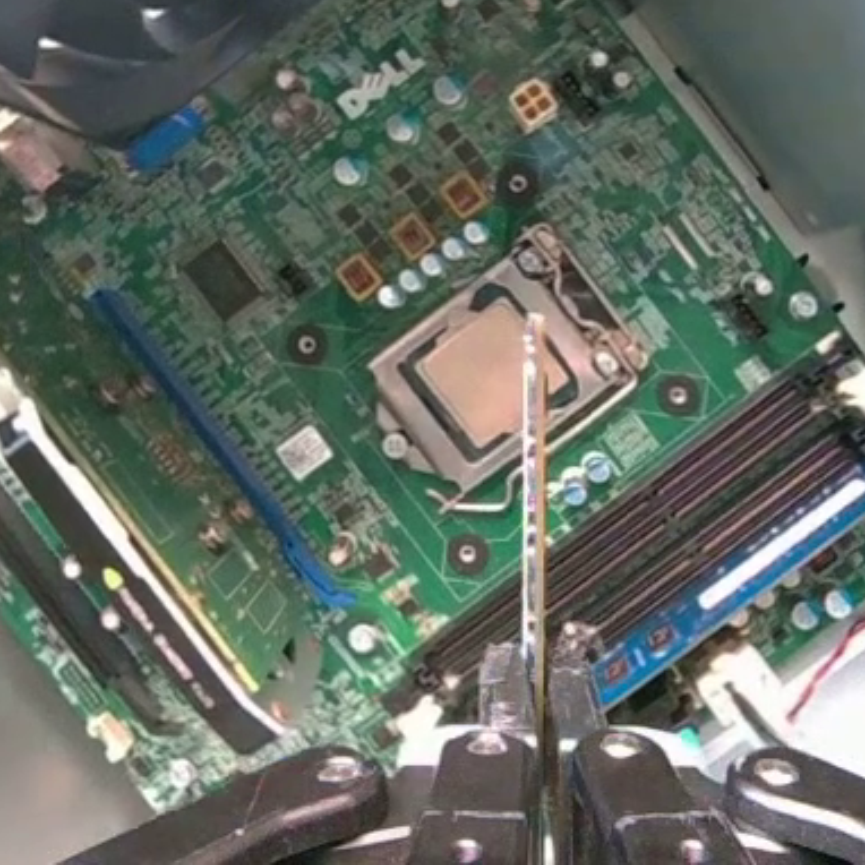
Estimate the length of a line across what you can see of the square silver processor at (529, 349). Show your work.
True span ≈ 6.8 cm
Endpoints: (410, 447), (598, 294)
Apparent span = √((598 − 410)² + (447 − 294)²) = 242 px
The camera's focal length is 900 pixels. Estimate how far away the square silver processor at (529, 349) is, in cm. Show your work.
Distance = focal length × true span ÷ apparent span = 900 × 6.8 ÷ 242 = 25.3 cm
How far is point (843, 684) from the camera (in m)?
0.273
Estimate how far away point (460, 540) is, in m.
0.256
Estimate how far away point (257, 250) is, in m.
0.255
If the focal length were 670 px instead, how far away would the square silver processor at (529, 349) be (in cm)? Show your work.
Distance = focal length × true span ÷ apparent span = 670 × 6.8 ÷ 242 = 18.8 cm
